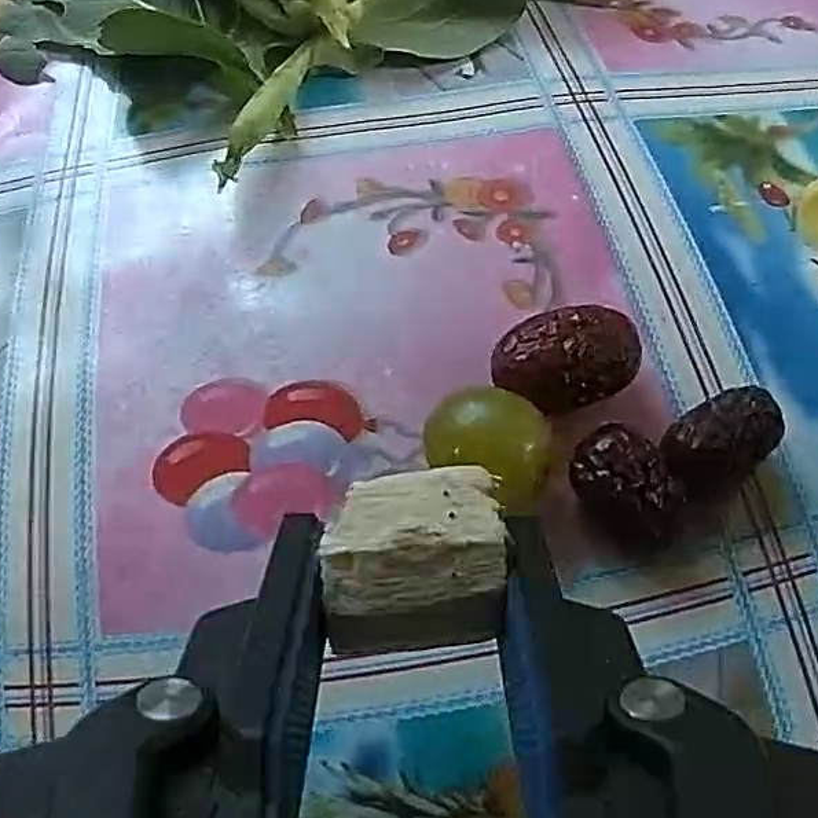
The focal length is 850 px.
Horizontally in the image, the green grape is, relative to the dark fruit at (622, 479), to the left.
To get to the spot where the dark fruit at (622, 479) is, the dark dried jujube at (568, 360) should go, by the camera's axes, 1 cm right, 2 cm down and 1 cm back.
